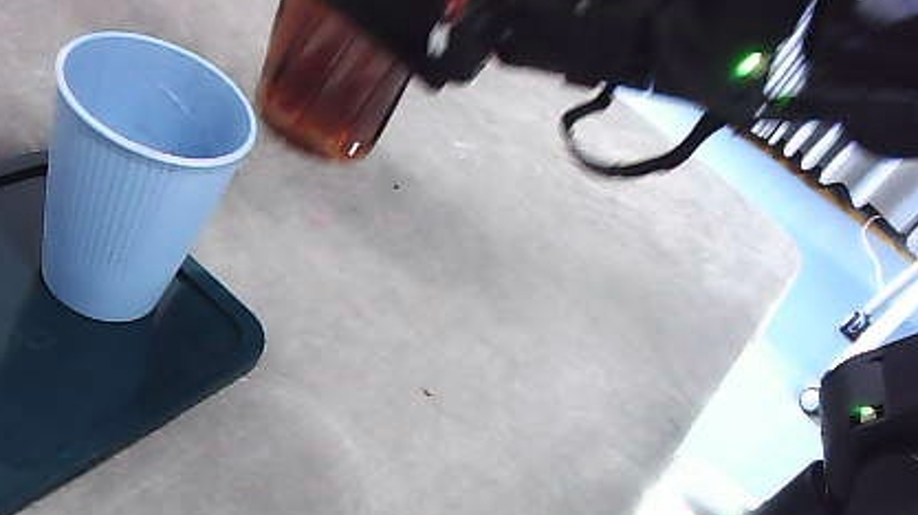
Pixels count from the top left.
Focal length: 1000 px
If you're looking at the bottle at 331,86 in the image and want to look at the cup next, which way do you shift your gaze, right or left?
left

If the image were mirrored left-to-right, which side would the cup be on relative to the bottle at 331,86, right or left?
right

